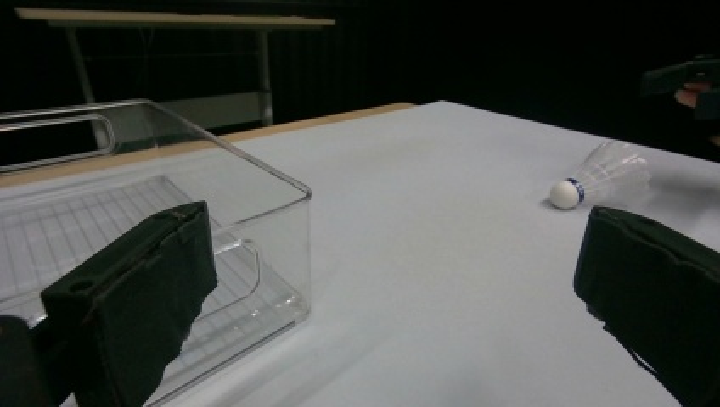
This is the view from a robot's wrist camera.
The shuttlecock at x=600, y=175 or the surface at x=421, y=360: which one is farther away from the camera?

shuttlecock at x=600, y=175

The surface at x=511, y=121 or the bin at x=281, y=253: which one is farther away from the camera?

surface at x=511, y=121

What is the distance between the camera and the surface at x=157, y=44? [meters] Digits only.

1.596

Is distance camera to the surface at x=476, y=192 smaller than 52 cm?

Yes.

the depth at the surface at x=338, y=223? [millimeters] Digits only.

311

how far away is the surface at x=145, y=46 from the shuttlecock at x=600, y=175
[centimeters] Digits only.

180.8

